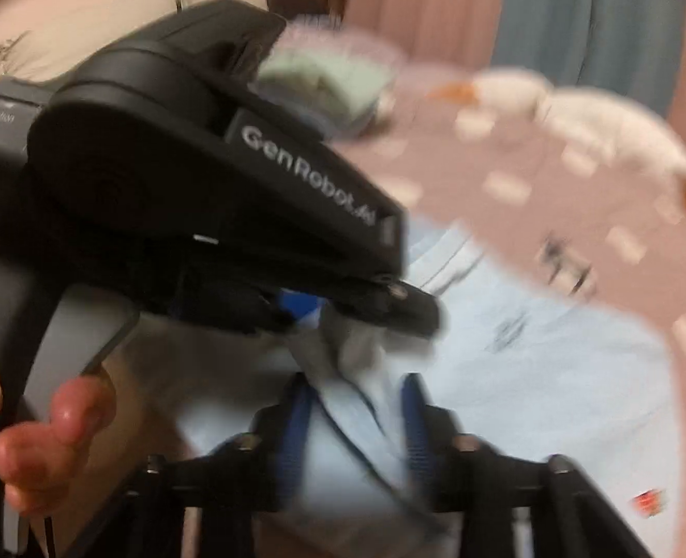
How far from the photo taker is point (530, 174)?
393 millimetres

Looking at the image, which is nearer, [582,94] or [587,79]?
[582,94]

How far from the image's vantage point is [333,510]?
0.10 m

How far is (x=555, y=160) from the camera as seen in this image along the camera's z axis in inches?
15.06

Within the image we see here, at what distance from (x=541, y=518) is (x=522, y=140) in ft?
1.69

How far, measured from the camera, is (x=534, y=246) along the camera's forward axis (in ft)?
0.91

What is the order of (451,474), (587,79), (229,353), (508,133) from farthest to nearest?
1. (587,79)
2. (508,133)
3. (229,353)
4. (451,474)

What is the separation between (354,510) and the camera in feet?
0.33

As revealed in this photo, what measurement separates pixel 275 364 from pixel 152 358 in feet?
0.23

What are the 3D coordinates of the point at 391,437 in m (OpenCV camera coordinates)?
(0.019, 0.062, 0.114)

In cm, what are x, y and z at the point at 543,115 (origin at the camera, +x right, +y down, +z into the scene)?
(47.2, -40.8, 58.2)

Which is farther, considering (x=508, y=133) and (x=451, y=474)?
(x=508, y=133)

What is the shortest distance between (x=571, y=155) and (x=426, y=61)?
3.507ft

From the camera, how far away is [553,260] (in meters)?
0.26

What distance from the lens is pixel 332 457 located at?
0.11m

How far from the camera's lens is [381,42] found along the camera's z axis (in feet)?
3.67

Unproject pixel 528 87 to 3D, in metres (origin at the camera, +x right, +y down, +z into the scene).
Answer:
(0.420, -0.458, 0.552)

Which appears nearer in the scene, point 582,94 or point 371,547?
point 371,547

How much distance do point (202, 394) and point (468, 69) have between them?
1.42 m

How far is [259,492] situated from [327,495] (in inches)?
2.52

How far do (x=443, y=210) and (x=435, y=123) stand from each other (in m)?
0.26

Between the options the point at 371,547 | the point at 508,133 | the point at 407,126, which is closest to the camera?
the point at 371,547

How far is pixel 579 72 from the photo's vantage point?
0.73 meters
